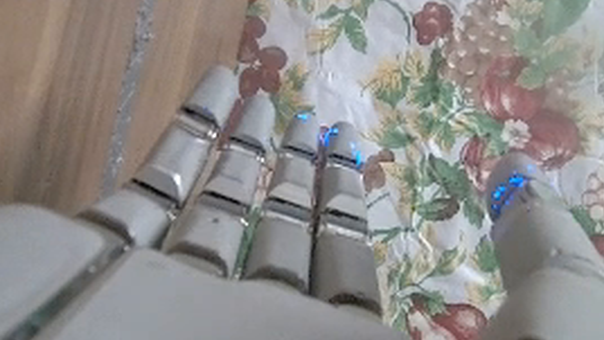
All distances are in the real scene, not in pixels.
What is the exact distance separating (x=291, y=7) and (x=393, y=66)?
120 millimetres

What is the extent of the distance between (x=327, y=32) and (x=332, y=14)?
18 mm

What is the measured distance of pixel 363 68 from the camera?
525mm

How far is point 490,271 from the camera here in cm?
52.0

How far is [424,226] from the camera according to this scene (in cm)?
52.2

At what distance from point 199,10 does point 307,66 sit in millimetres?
179

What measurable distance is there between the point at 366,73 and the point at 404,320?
244 millimetres

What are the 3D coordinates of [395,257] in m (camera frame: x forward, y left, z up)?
(0.523, -0.101, -0.085)

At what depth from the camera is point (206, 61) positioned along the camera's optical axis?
1.356 ft

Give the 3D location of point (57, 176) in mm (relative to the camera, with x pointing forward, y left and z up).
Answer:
(220, 100, -2)

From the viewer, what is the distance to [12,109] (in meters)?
0.18

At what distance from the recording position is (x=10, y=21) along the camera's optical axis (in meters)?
0.17

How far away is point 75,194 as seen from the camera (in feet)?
0.78

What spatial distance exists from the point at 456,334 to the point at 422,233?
106mm

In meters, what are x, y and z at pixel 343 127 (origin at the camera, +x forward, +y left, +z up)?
(0.521, -0.046, 0.041)

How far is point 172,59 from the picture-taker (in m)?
0.33

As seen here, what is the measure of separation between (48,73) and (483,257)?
44.9 cm

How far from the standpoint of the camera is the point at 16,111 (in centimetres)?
18.3
